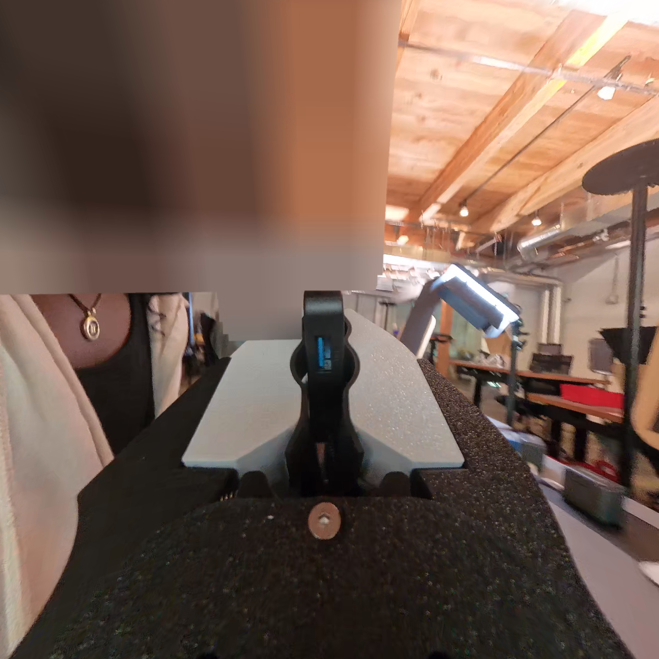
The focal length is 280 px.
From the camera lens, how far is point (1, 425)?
0.179 m

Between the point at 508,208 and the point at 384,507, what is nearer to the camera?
the point at 384,507

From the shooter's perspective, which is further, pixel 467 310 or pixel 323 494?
pixel 467 310

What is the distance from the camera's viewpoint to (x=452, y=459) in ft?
0.213

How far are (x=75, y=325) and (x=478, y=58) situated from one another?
8.957 feet

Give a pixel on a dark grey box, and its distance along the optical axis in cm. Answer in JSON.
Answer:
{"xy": [593, 495], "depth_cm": 44.6}

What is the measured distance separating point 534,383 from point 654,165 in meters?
1.609

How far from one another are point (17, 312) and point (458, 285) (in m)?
1.003

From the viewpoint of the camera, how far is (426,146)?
134.28 inches

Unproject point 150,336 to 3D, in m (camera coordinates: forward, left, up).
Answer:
(0.346, 0.224, -0.008)

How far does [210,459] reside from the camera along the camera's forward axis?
64 mm

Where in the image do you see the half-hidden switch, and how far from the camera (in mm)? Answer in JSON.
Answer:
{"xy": [323, 342], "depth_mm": 94}

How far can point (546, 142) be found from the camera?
3.156 meters

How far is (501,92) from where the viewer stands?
101.93 inches

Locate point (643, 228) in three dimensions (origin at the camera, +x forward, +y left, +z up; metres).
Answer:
(1.261, -1.432, 0.463)

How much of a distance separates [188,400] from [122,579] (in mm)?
41

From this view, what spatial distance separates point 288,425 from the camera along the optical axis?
0.235 feet

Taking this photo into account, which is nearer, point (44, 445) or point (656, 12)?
point (44, 445)

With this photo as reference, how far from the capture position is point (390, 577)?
0.043 metres
